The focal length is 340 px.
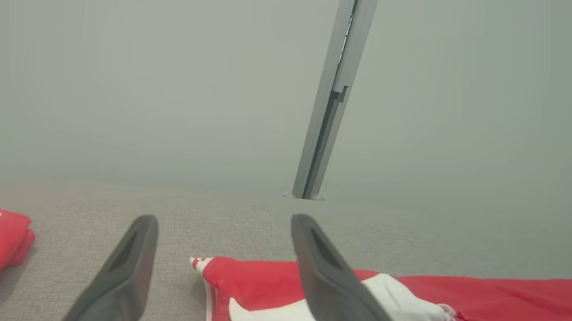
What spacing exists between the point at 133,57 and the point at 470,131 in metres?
0.752

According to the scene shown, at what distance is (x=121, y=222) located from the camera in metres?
0.334

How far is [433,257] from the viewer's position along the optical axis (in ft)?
1.321

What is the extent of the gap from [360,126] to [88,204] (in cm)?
60.0

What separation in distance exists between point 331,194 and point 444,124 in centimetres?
29.2

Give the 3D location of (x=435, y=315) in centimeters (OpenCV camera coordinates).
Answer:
(9.5, 9.9, 22.0)

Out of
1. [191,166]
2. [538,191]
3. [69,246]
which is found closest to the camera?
[69,246]

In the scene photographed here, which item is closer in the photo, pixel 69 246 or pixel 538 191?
pixel 69 246

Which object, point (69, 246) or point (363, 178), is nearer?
point (69, 246)

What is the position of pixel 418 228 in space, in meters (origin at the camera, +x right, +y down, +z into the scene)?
(0.174, 0.092, 0.474)

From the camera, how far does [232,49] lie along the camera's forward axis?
0.672 metres

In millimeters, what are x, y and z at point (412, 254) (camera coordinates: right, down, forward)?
(142, 107, 398)

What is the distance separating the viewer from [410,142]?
83.4 centimetres

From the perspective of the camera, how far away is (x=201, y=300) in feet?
0.828

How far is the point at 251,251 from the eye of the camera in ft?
1.086

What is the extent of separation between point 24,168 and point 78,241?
1.684 ft

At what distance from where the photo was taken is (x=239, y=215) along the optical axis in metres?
0.403

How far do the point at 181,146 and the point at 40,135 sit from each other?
292 millimetres

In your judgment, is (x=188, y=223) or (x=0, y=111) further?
(x=0, y=111)

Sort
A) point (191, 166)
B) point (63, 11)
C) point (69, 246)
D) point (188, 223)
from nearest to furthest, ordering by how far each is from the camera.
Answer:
point (69, 246), point (188, 223), point (63, 11), point (191, 166)

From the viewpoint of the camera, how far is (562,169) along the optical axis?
36.89 inches

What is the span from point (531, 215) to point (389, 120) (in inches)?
20.17

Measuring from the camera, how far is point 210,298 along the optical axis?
255 millimetres
